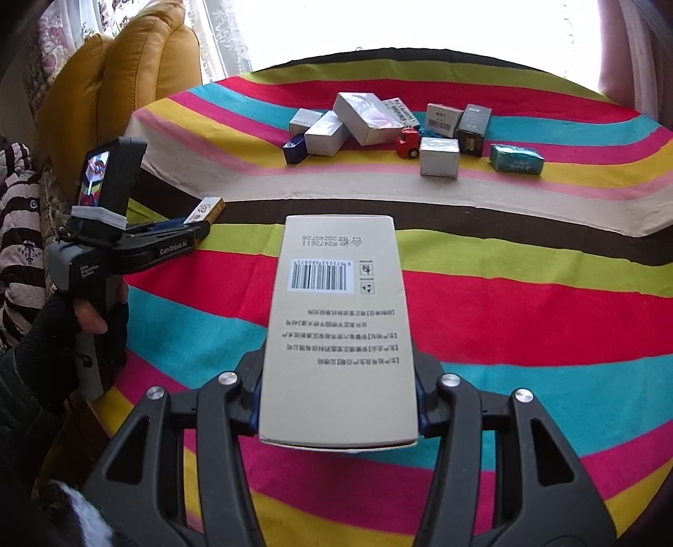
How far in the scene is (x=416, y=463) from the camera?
100mm

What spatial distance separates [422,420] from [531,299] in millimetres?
141

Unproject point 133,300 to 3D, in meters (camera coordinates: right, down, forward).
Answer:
(-0.234, 0.040, 0.217)

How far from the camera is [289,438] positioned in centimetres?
6.7

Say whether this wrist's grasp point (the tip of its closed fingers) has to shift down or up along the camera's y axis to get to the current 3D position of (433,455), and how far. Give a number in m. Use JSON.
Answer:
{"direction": "down", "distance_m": 0.064}

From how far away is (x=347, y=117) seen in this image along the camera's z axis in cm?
32.8

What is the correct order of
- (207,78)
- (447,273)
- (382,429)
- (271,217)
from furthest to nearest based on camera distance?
1. (207,78)
2. (271,217)
3. (447,273)
4. (382,429)

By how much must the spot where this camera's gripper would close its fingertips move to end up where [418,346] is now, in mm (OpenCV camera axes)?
(47, 14, 20)

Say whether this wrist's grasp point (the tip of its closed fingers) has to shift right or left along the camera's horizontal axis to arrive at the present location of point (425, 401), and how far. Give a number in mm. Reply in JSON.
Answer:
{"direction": "right", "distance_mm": 27}

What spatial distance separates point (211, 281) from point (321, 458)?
0.588 feet

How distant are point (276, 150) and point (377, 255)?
33.6cm

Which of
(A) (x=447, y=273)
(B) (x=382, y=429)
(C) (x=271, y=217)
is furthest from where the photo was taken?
(C) (x=271, y=217)

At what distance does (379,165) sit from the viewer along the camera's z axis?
0.987 feet

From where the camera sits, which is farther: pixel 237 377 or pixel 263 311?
pixel 263 311

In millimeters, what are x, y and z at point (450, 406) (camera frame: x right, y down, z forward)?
(36, 47, 70)

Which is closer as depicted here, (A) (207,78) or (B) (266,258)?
(B) (266,258)

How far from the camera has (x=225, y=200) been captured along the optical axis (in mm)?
303

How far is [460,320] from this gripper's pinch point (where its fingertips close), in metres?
0.08

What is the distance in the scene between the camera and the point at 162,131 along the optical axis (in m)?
0.27

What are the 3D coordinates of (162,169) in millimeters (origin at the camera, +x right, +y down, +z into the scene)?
(-251, -134, 279)

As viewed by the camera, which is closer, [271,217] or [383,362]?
[383,362]

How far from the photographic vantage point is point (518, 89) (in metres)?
0.29

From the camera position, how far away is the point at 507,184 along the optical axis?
241 mm

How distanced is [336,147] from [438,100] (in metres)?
0.21

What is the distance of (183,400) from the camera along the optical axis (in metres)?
0.07

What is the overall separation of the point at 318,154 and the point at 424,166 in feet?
0.54

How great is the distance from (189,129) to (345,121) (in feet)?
0.78
